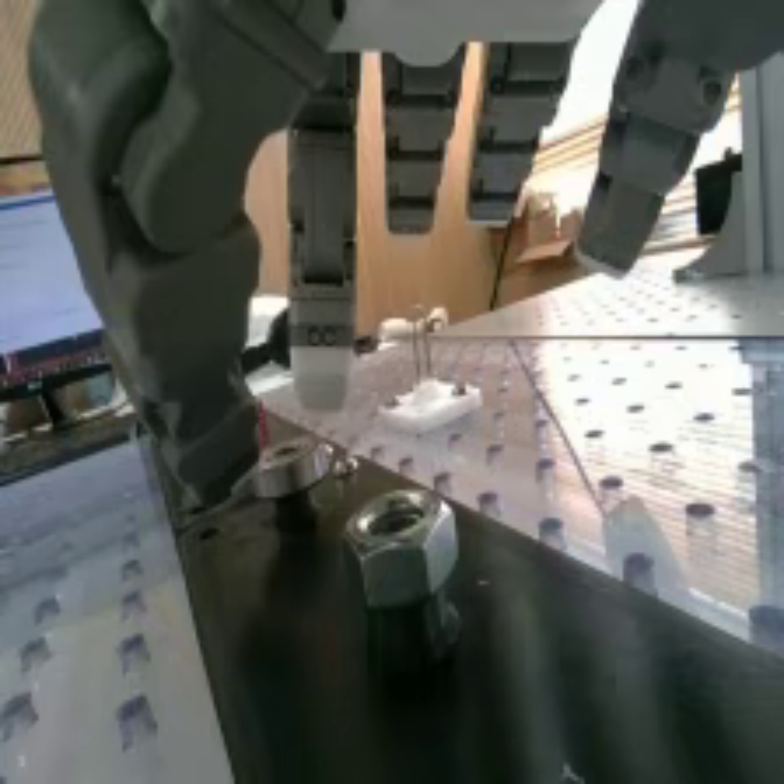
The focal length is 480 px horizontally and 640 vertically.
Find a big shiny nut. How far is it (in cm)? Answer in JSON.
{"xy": [404, 544], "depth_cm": 7.8}
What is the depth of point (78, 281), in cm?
87.0
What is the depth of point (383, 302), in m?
2.836
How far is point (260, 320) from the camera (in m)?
1.075
